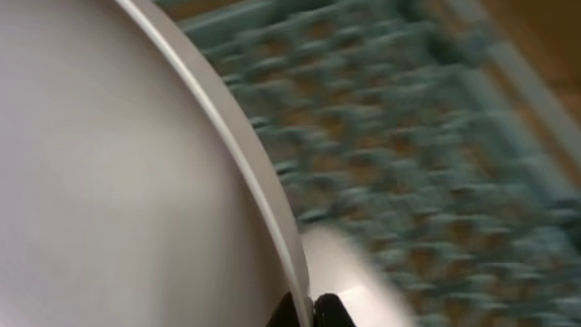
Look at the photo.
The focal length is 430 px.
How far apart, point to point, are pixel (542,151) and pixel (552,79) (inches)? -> 7.2 inches
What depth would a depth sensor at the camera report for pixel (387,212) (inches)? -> 15.3 inches
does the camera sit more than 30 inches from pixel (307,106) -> no
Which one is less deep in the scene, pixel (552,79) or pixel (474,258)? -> pixel (474,258)
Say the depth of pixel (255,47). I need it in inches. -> 16.4 inches
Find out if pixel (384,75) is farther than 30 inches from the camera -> no
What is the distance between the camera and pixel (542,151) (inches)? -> 15.8 inches
